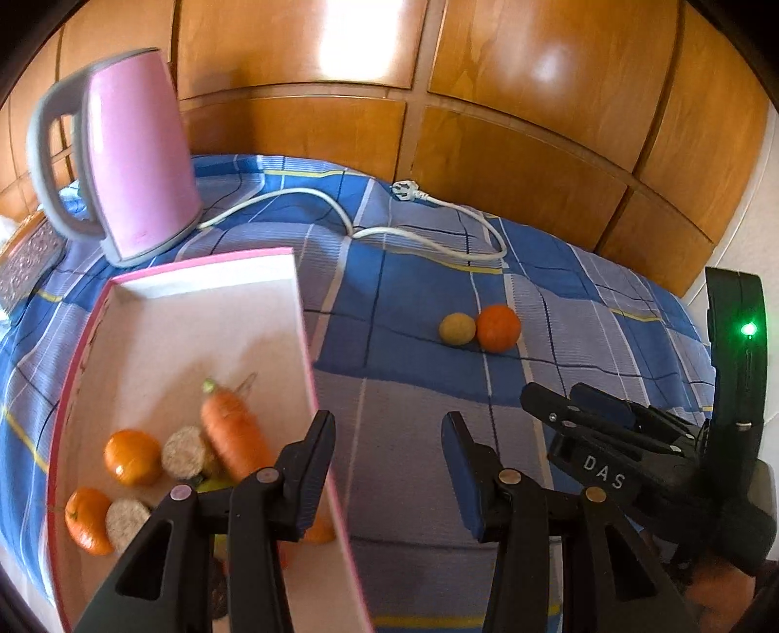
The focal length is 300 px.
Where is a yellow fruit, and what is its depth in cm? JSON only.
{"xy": [456, 329], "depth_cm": 22.5}
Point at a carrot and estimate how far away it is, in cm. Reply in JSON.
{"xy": [234, 436], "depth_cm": 12.8}
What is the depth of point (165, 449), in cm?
11.7
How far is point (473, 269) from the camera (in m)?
0.30
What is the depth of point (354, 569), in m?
0.10
